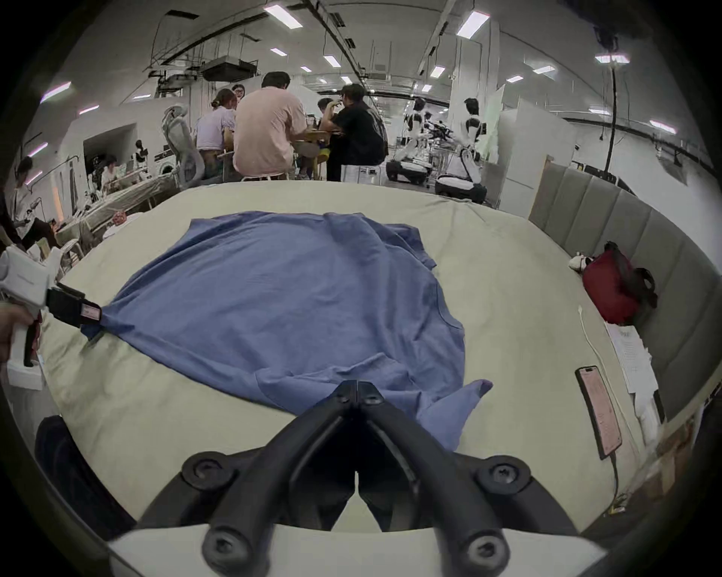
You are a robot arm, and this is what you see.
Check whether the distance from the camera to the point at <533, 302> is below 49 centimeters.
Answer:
yes
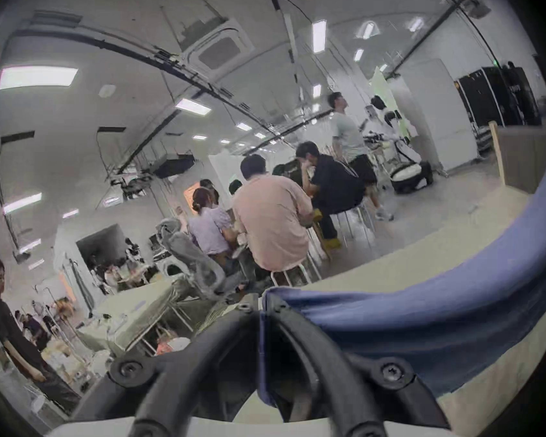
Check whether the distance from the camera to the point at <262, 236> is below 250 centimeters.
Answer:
yes
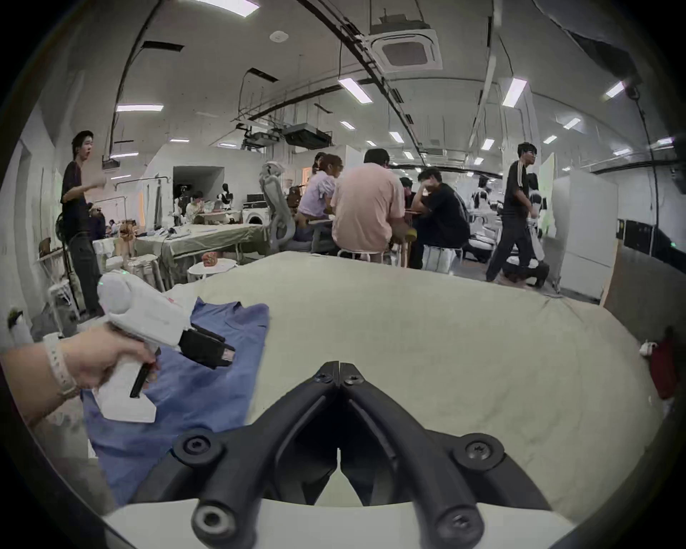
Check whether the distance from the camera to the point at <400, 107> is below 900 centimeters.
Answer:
yes
